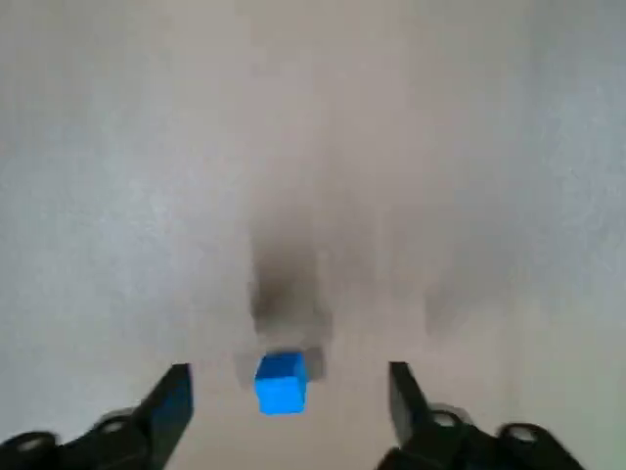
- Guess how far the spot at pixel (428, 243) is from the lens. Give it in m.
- Approximately 0.171 metres
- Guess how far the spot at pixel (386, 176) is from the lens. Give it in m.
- Approximately 0.164 metres
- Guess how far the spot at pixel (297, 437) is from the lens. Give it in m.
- Approximately 0.206 metres
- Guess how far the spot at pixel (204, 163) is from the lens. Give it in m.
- Approximately 0.168 metres
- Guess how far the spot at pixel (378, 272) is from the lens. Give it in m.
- Approximately 0.177 metres
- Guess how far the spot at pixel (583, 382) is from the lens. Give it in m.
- Approximately 0.187 metres
